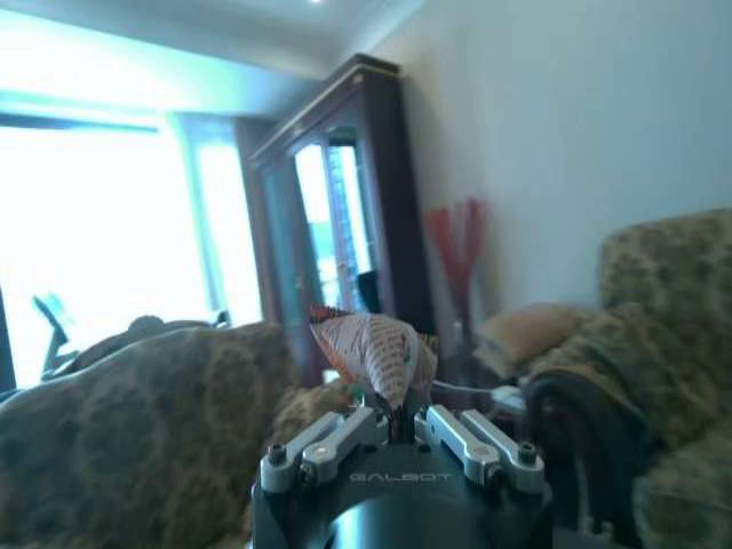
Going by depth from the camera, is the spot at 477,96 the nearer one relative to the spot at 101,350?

no

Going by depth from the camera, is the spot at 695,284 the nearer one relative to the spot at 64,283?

yes

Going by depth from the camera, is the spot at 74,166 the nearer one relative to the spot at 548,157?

no

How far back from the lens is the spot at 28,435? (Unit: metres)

Around 1.01 m.

